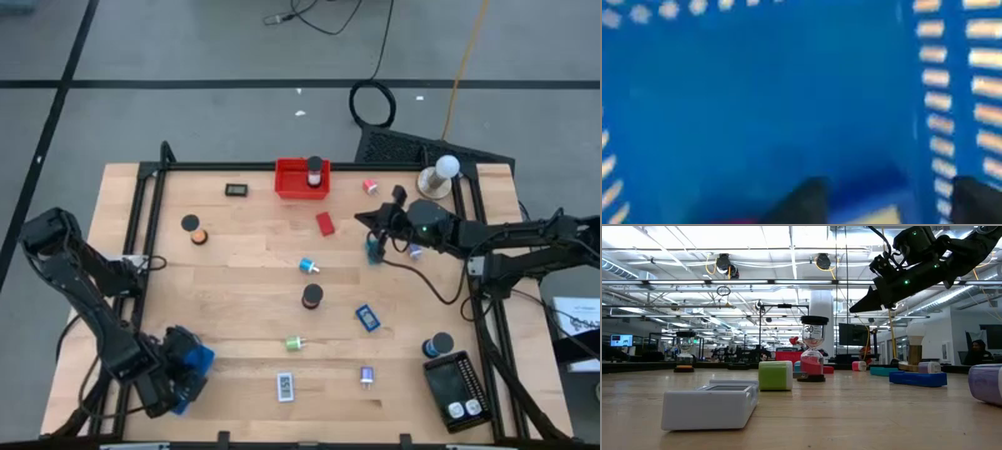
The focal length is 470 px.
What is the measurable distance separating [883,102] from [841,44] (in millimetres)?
23

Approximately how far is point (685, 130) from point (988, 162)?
0.280 feet

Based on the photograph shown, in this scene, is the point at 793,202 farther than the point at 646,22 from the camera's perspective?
No

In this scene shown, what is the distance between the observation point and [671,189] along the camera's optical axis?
146 mm

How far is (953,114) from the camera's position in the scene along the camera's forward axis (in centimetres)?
12.2

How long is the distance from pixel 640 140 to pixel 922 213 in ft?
0.293

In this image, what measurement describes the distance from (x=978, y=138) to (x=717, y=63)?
7.5 cm

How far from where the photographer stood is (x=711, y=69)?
5.44 inches

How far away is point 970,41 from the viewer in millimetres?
111

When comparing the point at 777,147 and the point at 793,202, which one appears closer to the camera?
the point at 793,202

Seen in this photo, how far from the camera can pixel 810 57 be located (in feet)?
0.457

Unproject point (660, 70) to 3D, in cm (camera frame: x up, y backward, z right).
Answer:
(1.2, -13.7, -4.0)

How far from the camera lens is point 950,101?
0.124 metres

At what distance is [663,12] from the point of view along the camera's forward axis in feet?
0.421

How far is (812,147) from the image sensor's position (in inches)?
5.73

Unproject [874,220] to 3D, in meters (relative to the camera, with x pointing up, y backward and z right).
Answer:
(-0.033, -0.141, 0.022)

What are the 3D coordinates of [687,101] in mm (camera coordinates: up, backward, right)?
(3, -140, -33)

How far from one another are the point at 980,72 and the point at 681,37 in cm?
8.1

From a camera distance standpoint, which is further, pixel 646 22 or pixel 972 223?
pixel 646 22

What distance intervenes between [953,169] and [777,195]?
5.4cm

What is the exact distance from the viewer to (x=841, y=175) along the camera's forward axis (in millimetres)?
149
